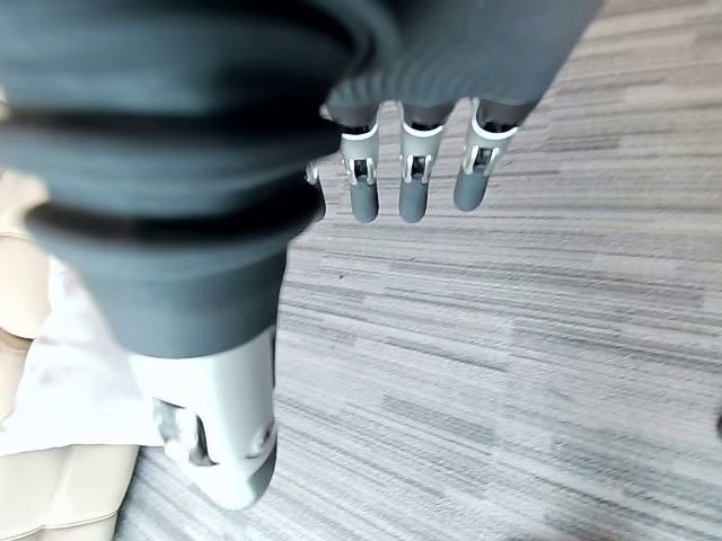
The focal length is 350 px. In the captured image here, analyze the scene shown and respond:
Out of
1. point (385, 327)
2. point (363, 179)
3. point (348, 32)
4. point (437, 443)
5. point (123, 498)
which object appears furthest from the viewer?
point (123, 498)

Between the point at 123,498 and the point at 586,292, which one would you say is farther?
the point at 123,498

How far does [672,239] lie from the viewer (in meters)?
0.531

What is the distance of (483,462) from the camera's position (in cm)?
57.8

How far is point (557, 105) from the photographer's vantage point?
2.171 feet

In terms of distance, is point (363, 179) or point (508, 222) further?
point (508, 222)

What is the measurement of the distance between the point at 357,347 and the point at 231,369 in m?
0.685

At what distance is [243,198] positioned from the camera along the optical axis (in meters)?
0.050

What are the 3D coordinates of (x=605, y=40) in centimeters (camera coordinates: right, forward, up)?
(47.2, 64.9, 45.4)

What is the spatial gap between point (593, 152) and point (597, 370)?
1.199 ft

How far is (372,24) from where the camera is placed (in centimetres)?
5.2

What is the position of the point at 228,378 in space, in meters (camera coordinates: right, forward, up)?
(-0.022, 0.067, -0.017)

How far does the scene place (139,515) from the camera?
2.948 feet

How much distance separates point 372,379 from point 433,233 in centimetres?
31.7

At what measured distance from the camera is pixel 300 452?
74.0 cm

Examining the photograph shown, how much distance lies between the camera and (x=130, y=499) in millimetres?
926

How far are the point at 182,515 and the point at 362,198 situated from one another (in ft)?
3.148

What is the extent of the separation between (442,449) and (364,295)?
32.4 cm

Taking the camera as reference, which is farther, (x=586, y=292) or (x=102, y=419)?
(x=102, y=419)

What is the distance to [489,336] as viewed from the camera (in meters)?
0.622

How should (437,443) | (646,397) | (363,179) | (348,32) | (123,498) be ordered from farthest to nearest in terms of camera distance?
(123,498), (437,443), (646,397), (363,179), (348,32)

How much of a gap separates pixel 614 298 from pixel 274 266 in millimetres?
645

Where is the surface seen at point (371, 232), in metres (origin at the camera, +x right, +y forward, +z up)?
(0.057, 0.794, 0.124)
